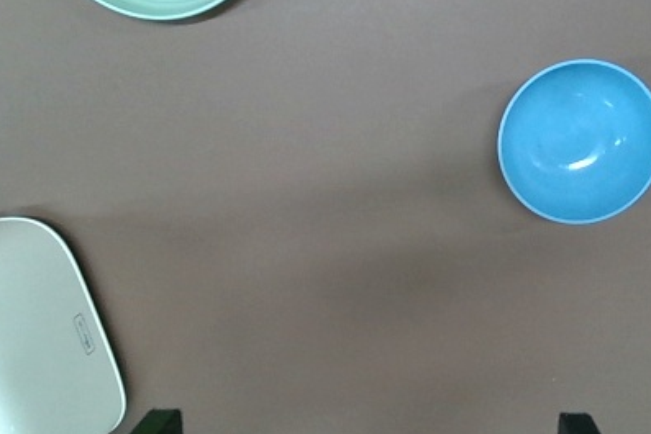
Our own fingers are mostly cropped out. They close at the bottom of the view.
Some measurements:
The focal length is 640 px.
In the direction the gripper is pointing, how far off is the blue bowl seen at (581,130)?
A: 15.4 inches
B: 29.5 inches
A

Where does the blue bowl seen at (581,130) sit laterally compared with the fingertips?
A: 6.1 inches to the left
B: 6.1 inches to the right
B

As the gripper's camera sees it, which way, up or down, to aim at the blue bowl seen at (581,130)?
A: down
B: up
B

